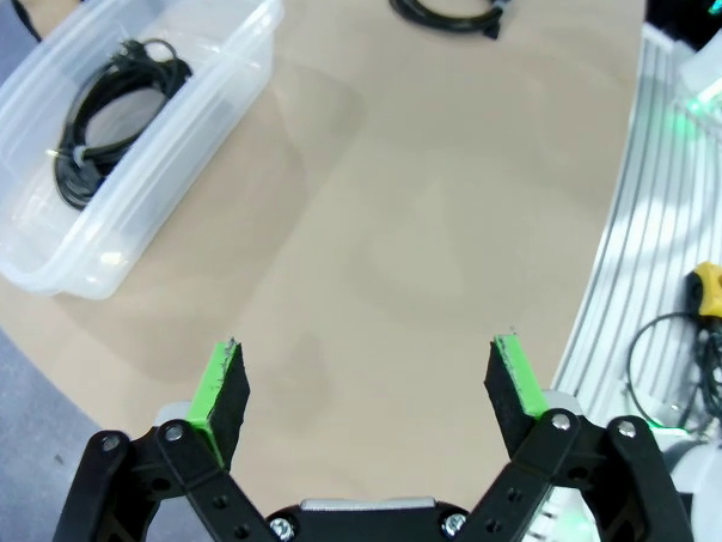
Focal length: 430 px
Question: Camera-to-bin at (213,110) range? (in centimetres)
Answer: around 33.5 cm

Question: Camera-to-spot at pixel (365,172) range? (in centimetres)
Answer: around 39.4 cm

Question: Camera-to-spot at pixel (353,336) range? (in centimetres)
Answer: around 34.8 cm

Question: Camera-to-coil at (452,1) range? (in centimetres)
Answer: around 48.2 cm

